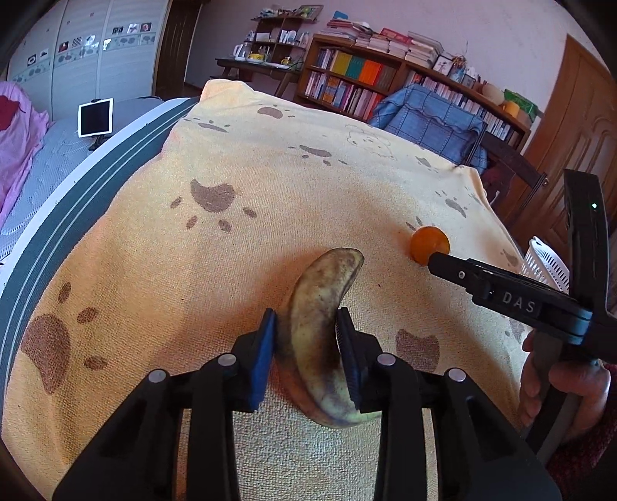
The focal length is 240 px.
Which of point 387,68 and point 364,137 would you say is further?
point 387,68

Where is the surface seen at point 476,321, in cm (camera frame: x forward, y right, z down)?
(18.2, 16.5, 6.6)

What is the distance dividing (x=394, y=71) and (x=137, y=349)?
1722mm

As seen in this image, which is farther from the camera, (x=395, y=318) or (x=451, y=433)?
(x=395, y=318)

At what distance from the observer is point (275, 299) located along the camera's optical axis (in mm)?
141

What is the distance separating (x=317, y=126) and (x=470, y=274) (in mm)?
329

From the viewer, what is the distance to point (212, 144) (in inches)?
8.88

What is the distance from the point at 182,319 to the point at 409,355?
14.4 centimetres

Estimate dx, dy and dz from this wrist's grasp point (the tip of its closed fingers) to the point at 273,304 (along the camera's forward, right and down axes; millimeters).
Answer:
(8, -19, -5)

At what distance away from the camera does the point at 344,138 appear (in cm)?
35.8

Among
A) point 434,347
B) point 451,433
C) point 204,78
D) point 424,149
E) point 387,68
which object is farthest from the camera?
point 204,78

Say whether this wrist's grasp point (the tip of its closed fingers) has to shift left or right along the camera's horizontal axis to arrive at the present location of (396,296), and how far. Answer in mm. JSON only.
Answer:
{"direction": "right", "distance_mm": 69}

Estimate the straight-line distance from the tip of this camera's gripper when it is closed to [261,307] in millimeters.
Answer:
27

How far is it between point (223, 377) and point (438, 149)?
1.26 metres

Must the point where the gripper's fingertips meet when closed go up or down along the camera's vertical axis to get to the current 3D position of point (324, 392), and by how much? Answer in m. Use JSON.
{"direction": "down", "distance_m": 0.026}

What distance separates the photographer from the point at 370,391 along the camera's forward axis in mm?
67

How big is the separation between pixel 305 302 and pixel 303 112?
1.277ft

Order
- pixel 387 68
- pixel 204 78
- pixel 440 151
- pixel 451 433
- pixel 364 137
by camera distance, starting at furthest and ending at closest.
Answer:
pixel 204 78, pixel 387 68, pixel 440 151, pixel 364 137, pixel 451 433

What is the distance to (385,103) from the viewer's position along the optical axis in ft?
3.40

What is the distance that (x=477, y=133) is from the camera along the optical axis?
0.76 m

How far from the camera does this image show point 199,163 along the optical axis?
0.20m

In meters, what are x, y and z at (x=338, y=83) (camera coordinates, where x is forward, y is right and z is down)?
(1.408, 0.236, -1.254)

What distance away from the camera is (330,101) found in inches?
59.68

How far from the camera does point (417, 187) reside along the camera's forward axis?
1.053 ft

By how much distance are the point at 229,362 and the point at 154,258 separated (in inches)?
3.60

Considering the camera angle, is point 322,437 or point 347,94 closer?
point 322,437

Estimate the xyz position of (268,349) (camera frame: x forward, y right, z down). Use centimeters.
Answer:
(9.5, -1.6, 4.1)
